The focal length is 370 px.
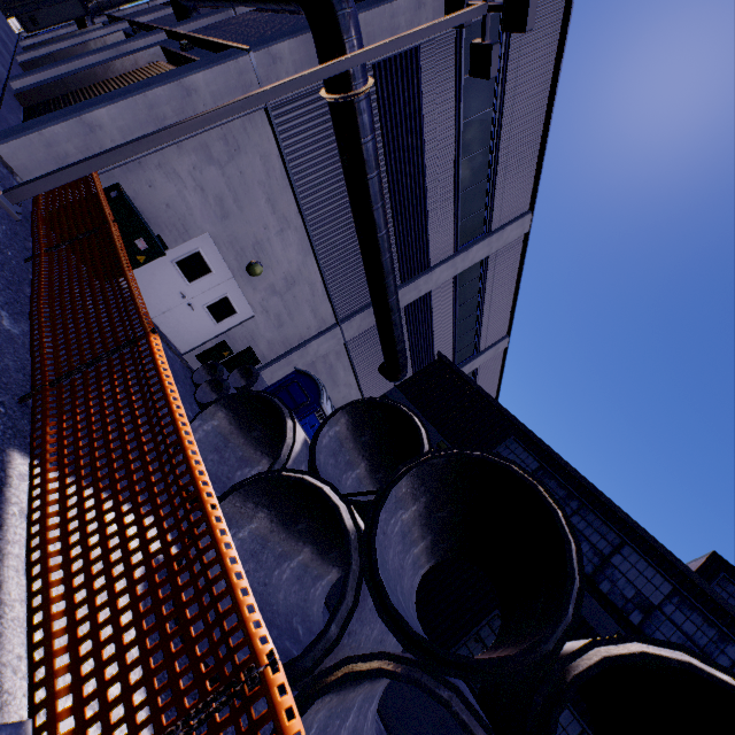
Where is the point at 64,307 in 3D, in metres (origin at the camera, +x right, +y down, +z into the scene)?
(-3.44, -0.68, 4.17)

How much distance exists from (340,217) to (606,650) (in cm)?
1112

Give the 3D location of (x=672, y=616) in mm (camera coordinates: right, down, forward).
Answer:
(7033, 5735, 8477)

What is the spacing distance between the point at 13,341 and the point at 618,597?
1237 centimetres

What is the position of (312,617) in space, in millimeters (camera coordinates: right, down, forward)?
(-1103, 5053, 7434)

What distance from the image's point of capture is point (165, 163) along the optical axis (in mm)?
8070

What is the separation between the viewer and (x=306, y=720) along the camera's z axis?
3.14 metres

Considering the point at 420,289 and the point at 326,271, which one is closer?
the point at 326,271

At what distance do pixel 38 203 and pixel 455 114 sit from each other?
10.9 metres

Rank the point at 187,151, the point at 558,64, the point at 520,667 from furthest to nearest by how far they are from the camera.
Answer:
the point at 558,64, the point at 187,151, the point at 520,667

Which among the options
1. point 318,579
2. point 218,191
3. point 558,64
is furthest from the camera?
point 558,64

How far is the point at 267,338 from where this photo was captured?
12500 millimetres

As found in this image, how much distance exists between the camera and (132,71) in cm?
1152

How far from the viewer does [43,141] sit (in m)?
6.71

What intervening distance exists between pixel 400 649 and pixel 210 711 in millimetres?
6907

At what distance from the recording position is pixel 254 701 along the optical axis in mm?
1691

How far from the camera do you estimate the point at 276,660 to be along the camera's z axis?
1.79 m

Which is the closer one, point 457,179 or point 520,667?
point 520,667

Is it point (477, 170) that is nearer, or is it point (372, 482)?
point (372, 482)

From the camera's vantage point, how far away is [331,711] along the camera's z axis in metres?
3.89

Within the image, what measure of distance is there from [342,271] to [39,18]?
15.6 metres

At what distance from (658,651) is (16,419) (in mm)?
5555

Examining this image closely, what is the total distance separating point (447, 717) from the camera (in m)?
7.99
